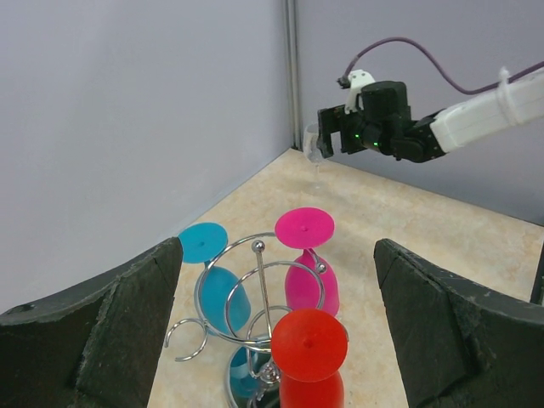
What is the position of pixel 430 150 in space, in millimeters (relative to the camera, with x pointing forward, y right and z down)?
(505, 236, -82)

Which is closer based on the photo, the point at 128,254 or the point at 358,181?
the point at 128,254

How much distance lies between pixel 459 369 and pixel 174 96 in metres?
0.727

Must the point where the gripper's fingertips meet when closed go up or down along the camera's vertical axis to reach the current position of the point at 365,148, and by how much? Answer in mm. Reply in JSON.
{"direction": "up", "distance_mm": 130}

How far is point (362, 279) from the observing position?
2.184ft

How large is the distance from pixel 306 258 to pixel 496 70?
589mm

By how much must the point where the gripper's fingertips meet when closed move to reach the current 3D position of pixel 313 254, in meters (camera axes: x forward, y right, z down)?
(0.256, 0.044, 0.042)

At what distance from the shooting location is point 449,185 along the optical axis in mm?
875

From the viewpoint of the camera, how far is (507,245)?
69.9 centimetres

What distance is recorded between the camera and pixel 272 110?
0.978 meters

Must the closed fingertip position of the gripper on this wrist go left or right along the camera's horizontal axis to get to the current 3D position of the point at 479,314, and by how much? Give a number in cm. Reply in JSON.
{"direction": "right", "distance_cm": 4.4}

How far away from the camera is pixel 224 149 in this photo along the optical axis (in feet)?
2.879

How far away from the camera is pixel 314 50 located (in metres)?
0.900

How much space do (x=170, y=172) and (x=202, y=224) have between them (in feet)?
1.127

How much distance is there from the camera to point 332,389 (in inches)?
14.64

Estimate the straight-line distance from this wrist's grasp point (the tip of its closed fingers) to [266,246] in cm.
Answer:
61.1

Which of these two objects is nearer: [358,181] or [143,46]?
[143,46]

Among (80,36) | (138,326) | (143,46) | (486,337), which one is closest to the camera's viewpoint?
(486,337)

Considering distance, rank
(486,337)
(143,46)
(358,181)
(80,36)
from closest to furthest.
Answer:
(486,337), (80,36), (143,46), (358,181)

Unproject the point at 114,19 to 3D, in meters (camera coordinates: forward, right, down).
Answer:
(0.557, -0.275, -0.313)

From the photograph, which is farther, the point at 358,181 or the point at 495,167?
the point at 358,181

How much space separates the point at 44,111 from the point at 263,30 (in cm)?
54.3

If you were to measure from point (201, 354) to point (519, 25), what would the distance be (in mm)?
835

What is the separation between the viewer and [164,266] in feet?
0.423

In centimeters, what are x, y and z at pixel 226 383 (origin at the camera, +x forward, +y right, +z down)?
(51.5, -7.8, 28.0)

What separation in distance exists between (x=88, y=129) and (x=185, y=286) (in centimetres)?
35.2

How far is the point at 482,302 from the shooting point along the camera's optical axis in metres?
0.078
